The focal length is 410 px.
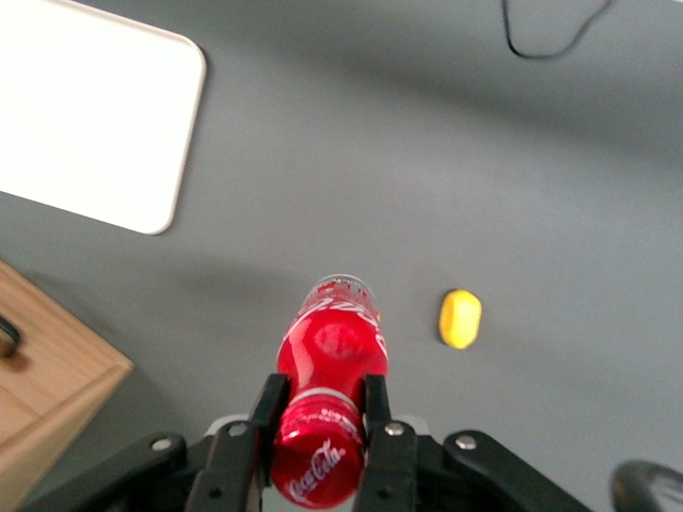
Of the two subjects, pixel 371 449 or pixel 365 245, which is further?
pixel 365 245

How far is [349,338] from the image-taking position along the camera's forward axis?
0.510ft

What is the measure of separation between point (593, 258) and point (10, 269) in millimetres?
825

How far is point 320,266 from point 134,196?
271 millimetres

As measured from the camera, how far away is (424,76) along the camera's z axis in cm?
53.2

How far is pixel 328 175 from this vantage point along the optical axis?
1.822 feet

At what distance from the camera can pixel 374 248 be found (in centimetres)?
57.4

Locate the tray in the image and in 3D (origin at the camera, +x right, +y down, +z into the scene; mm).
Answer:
[95,116], at (-333, -186, 541)

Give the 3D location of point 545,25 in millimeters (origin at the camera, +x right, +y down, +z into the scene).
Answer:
(255, -296, 520)

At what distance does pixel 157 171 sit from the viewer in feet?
1.818

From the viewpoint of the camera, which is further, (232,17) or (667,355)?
(667,355)

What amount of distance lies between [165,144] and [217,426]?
52.1cm

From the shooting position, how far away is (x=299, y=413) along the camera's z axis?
115 millimetres

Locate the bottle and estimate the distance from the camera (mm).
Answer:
(334,346), 150 mm

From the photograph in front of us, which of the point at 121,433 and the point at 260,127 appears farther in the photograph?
the point at 121,433

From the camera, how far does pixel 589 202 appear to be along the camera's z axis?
1.840 feet

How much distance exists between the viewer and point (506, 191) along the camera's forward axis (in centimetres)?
55.9

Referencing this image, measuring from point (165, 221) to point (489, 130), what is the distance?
455 mm

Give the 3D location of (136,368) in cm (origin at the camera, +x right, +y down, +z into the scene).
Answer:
(-31.2, 16.6, 60.6)
